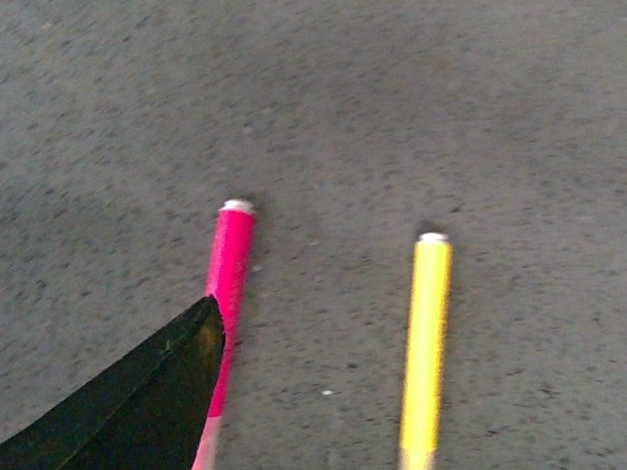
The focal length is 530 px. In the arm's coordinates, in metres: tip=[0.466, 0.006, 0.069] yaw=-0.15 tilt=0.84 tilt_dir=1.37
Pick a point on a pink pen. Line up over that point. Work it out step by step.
Pink pen: at (234, 231)
Where the gripper would land: (384, 346)
Offset right in the image ~ -0.074 m
Offset up in the image ~ 0.052 m
Image right, in the arm's axes = (cos(yaw), sin(yaw)) = (cos(-0.15), sin(-0.15)) = (0.989, -0.149)
Image up, in the arm's axes = (-sin(yaw), cos(yaw)) = (0.149, 0.989)
Move = offset right * image right + offset up * image up = -0.074 * (0.989, -0.149) + 0.052 * (0.149, 0.989) = (-0.065, 0.062) m
Goal = tip + move = (0.466, 0.006) + (-0.065, 0.062) = (0.401, 0.068) m
Distance to move = sqrt((-0.065)**2 + 0.062**2) = 0.090 m
Already lined up (within 0.02 m)? 0.090 >= 0.02, so no
